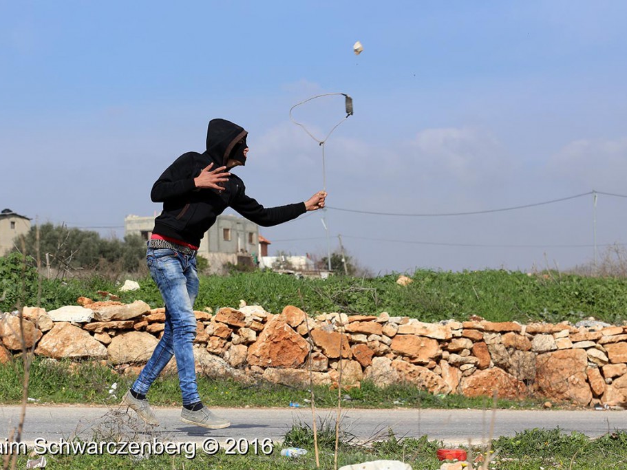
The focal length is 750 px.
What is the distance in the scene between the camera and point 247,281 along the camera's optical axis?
1168 centimetres

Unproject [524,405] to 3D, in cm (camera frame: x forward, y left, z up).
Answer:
(977, -275, -223)

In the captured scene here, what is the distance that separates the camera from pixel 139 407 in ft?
18.2

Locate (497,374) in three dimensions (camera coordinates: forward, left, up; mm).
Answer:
(10563, -2600, -1969)

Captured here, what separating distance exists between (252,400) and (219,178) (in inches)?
149

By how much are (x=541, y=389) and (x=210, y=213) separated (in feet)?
22.3

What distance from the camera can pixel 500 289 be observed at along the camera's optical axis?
504 inches

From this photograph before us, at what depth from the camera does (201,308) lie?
10.7 metres

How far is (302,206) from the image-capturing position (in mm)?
6218

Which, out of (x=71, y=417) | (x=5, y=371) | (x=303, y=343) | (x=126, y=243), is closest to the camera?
(x=71, y=417)

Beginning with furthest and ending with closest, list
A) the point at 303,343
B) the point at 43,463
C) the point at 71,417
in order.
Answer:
the point at 303,343 → the point at 71,417 → the point at 43,463

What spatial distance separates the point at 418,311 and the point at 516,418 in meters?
3.39

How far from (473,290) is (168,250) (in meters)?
8.02

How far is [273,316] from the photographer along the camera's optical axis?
1012cm

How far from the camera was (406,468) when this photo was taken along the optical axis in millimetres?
3851

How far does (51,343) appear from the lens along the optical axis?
894 cm

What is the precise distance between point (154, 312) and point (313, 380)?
2243mm

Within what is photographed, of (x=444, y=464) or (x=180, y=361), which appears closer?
(x=444, y=464)

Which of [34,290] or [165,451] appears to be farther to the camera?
[34,290]

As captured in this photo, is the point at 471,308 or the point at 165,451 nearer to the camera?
the point at 165,451

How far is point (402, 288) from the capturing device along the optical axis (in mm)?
12177

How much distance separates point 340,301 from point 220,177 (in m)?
6.12

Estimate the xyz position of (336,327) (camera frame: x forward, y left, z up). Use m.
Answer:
(10.32, -0.32, -1.28)
